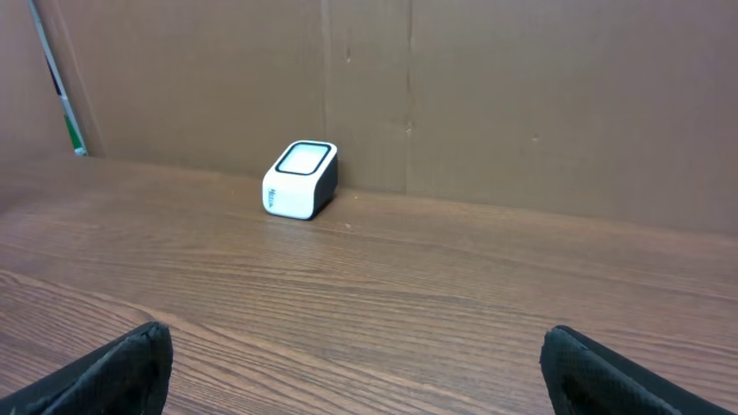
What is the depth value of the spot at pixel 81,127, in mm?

roughly 953mm

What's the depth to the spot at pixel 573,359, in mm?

roughly 83mm

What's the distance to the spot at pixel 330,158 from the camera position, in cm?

roughly 58.9cm

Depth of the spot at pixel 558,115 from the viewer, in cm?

roughly 53.1cm

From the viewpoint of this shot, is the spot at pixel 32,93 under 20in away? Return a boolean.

false

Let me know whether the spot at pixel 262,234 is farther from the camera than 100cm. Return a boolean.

false

